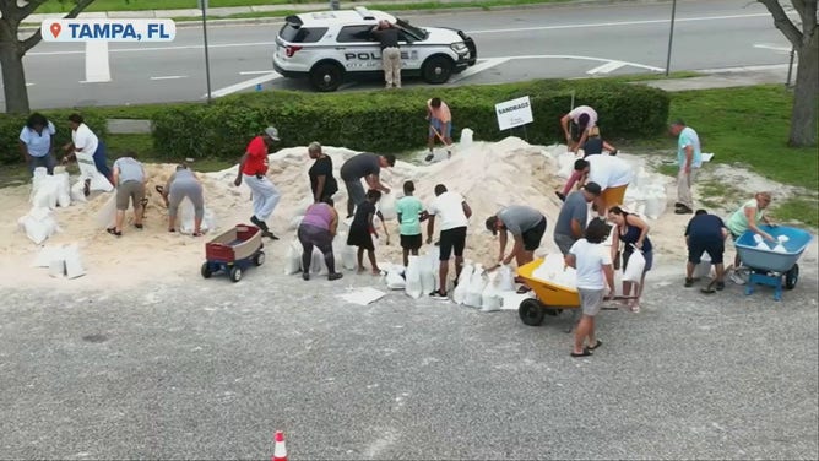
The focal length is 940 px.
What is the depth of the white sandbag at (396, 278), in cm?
1204.7
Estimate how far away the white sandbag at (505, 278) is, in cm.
1178.1
